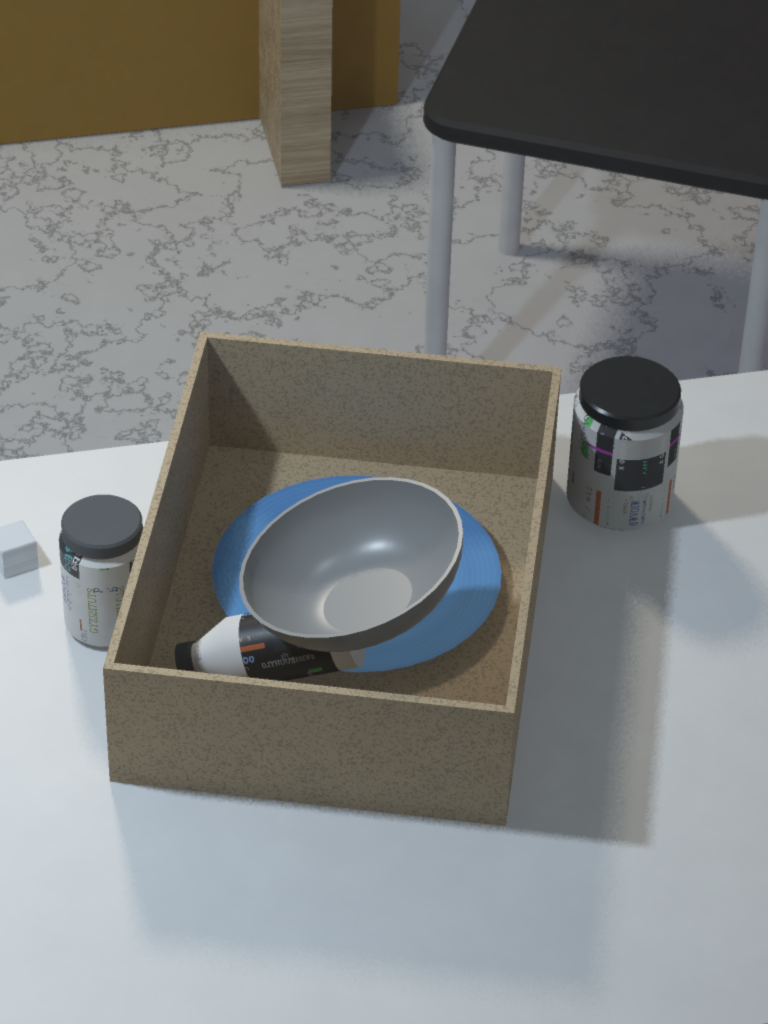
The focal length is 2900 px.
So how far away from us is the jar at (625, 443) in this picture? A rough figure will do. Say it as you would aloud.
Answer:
Two hundred thirty-four centimetres
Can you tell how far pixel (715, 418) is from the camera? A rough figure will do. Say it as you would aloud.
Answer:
Two hundred fifty-two centimetres
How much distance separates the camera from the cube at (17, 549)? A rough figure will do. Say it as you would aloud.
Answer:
Two hundred thirty-four centimetres
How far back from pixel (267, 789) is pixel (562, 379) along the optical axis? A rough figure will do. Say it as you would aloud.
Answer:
One hundred forty-eight centimetres
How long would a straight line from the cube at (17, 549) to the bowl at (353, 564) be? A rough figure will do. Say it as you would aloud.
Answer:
Twenty-nine centimetres
